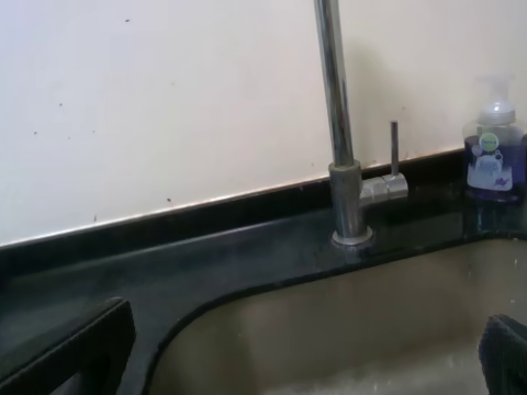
Q: Is the tall faucet at (336, 132) positioned less than 17 centimetres from the arm's fingertips? Reply YES or NO.
A: NO
